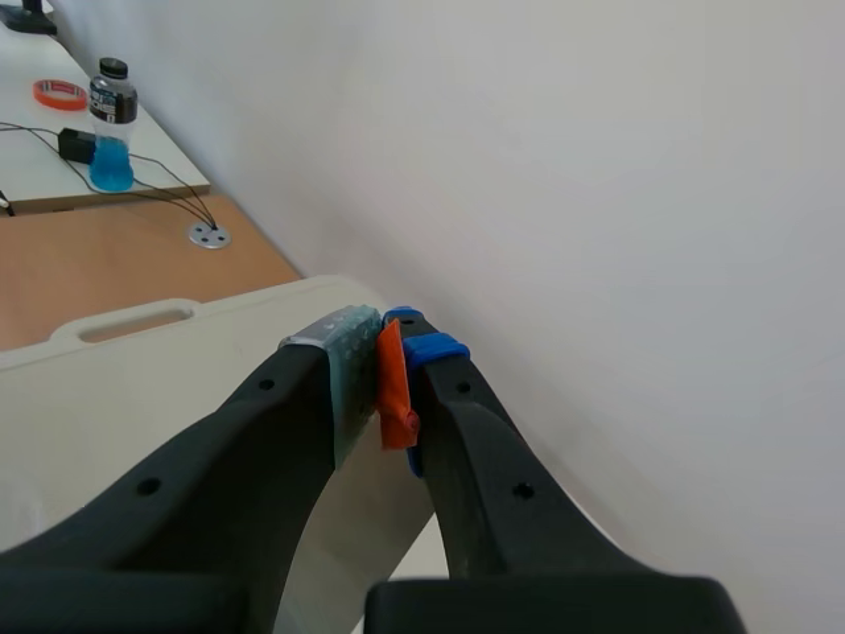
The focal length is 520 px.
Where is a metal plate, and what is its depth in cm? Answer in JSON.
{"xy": [203, 237], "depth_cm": 93.1}
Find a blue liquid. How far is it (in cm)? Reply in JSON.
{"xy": [110, 172], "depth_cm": 89.8}
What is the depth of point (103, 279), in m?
0.780
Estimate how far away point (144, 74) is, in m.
1.137
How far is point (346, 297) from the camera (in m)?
0.626
